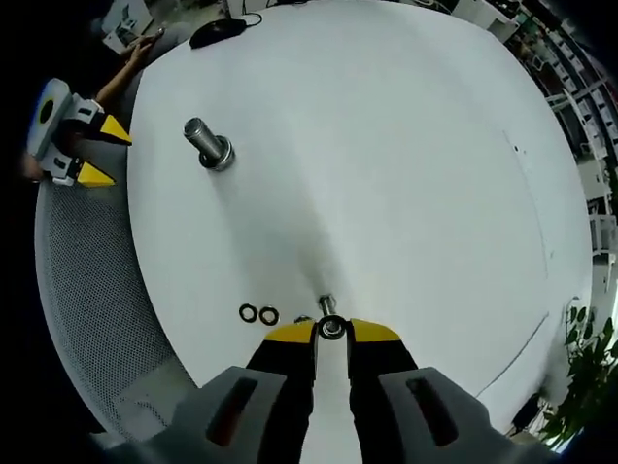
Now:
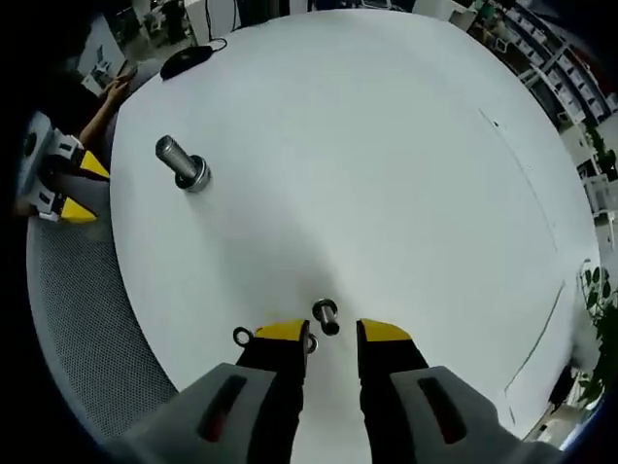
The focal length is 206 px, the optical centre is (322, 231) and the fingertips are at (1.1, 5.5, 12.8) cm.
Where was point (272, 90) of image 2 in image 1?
[303, 78]
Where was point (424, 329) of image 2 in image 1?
[413, 331]
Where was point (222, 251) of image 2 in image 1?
[239, 233]
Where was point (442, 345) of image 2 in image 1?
[429, 348]
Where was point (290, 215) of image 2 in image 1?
[307, 209]
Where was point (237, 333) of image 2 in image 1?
[243, 309]
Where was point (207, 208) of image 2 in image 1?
[229, 189]
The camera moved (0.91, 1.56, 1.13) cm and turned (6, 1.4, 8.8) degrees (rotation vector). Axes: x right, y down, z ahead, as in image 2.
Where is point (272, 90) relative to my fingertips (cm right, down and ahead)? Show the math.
Same point in image 1: (303, 78)
Lens distortion: significant, but it mostly cancels in the depth
Without the rotation = (303, 78) rotated by (-6, -1.4, -8.8) degrees = (279, 113)
Parallax in y = 113 - 90 = 23 px
Pixels from centre = 113 - 231 = -118 px
Depth = (focal length * move down - pixels from centre * move ahead) / parallax = (206 * 1.56 - (-118) * 1.13) / 23 = (321.36 - (-133.34)) / 23 = 454.7 / 23 = 19.8 cm
Right of the camera ~ -6.0 cm
Down from the camera ~ -16.8 cm
From the fingertips = (right, down, depth) - fingertips = (-6.0, -16.8, 19.8) - (1.1, 5.5, 12.8) = (-7.1, -22.3, 7.0) cm
Is that point where the fingertips would close? no
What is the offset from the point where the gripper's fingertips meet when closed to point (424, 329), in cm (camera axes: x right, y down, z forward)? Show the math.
Same point in image 1: (413, 331)
Lens distortion: significant, but it mostly cancels in the depth
Without the rotation = (413, 331) rotated by (-6, -1.4, -8.8) degrees = (428, 342)
Parallax in y = 342 - 329 = 13 px
Pixels from centre = 342 - 231 = 111 px
Depth = (focal length * move down - pixels from centre * move ahead) / parallax = (206 * 1.56 - 111 * 1.13) / 13 = (321.36 - 125.43) / 13 = 195.93 / 13 = 15.1 cm
Right of the camera ~ 8.9 cm
Down from the camera ~ 8.6 cm
From the fingertips = (right, down, depth) - fingertips = (8.9, 8.6, 15.1) - (1.1, 5.5, 12.8) = (7.8, 3.1, 2.3) cm
Is that point where the fingertips would close? no
